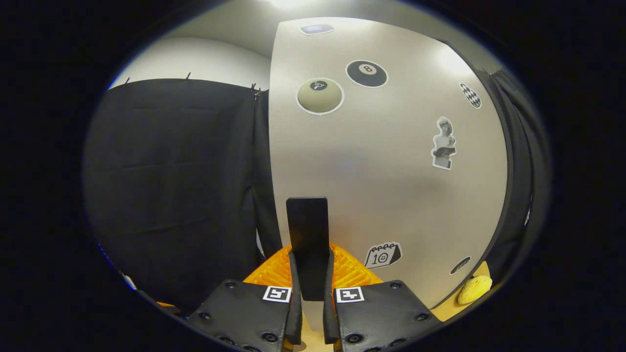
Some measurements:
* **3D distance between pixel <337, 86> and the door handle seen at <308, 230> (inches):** 6
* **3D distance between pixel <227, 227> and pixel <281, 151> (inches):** 15
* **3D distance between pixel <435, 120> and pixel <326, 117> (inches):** 4
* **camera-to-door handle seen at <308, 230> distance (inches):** 4
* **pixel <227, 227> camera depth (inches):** 15
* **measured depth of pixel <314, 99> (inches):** 5
